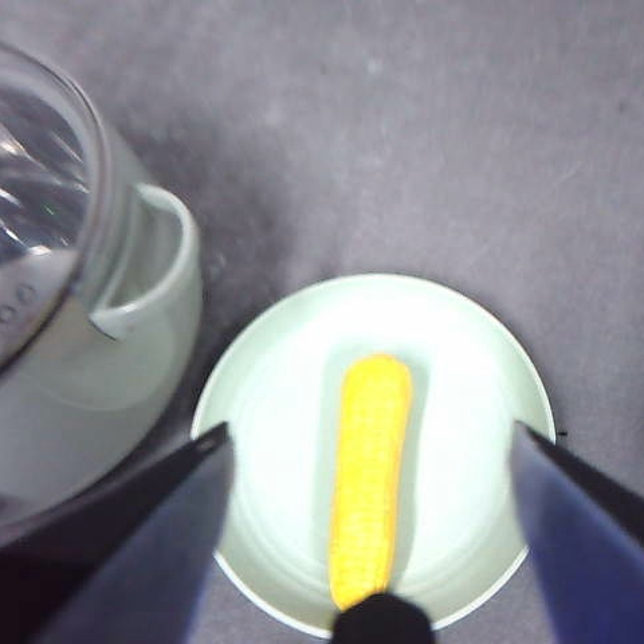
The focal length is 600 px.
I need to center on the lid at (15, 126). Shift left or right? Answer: Left.
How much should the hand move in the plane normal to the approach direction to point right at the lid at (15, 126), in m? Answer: Left 0.207 metres / up 0.050 metres.
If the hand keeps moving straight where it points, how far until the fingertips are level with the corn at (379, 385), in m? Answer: 0.177 metres.
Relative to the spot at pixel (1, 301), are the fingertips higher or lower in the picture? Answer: Lower.
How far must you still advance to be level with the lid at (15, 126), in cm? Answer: 25.4 centimetres.
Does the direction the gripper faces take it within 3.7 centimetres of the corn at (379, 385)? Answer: Nope.
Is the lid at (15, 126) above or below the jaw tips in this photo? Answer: Above.
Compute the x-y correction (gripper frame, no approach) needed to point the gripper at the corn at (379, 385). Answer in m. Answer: Right 0.004 metres / down 0.079 metres.
